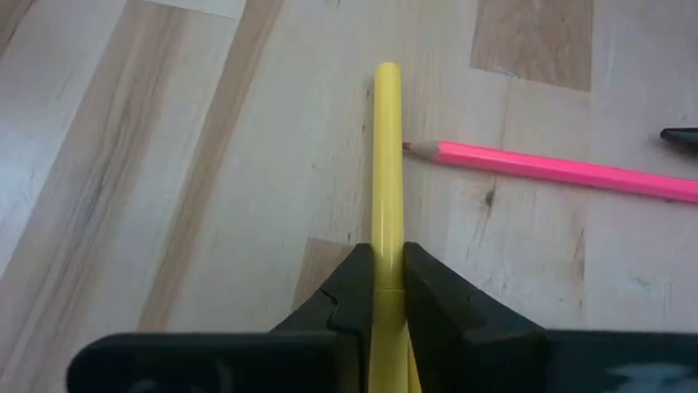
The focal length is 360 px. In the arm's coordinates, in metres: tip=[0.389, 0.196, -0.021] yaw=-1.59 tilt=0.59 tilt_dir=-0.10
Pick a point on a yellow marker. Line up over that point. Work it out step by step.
Yellow marker: pixel (387, 164)
Where the gripper would land: (384, 258)
Error right in the image ≈ 0.000 m
Error up in the image ≈ 0.025 m
Image right, in the arm's axes = (cos(yaw), sin(yaw)) = (cos(-1.59), sin(-1.59)) = (-0.019, -1.000)
Image up, in the arm's axes = (-sin(yaw), cos(yaw)) = (1.000, -0.019)
Move = error right × image right + error up × image up = 0.000 × (-0.019, -1.000) + 0.025 × (1.000, -0.019) = (0.025, 0.000) m
New position = tip + move = (0.389, 0.196) + (0.025, 0.000) = (0.414, 0.196) m
Length of the move = √(0.025² + 0.000²) = 0.025 m
Lined up already (within 0.02 m)? 0.025 ≥ 0.02, so no
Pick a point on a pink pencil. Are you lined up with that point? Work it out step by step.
Pink pencil: pixel (556, 170)
Where the gripper would land: (384, 258)
Error right in the image ≈ 0.053 m
Error up in the image ≈ 0.026 m
Image right, in the arm's axes = (cos(yaw), sin(yaw)) = (cos(-1.59), sin(-1.59)) = (-0.019, -1.000)
Image up, in the arm's axes = (-sin(yaw), cos(yaw)) = (1.000, -0.019)
Move = error right × image right + error up × image up = 0.053 × (-0.019, -1.000) + 0.026 × (1.000, -0.019) = (0.025, -0.053) m
New position = tip + move = (0.389, 0.196) + (0.025, -0.053) = (0.414, 0.143) m
Length of the move = √(0.025² + (-0.053)²) = 0.059 m
Lined up (within 0.02 m)? 0.059 ≥ 0.02, so no
